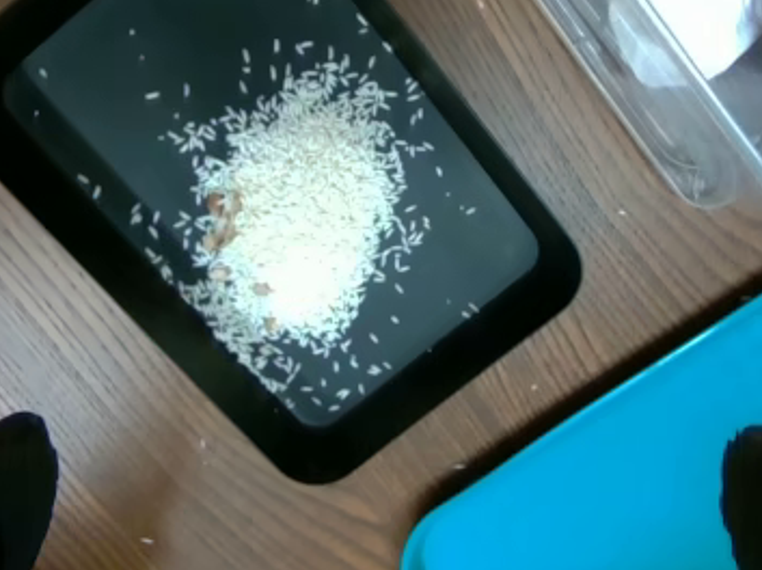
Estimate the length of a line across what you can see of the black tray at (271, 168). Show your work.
Physical span ~ 20.6 cm
Endpoints: (116, 301), (417, 44)
Span in the image = sqrt((417 - 116)**2 + (301 - 44)**2) = 396 px
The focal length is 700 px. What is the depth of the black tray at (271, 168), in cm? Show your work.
Distance = focal length * physical span / span in the image = 700 * 20.6 / 396 = 36.4 cm
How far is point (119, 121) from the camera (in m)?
0.35
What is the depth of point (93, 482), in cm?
39.2
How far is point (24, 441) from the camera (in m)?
0.09
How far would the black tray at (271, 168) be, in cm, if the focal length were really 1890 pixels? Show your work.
Distance = focal length * physical span / span in the image = 1890 * 20.6 / 396 = 98.3 cm
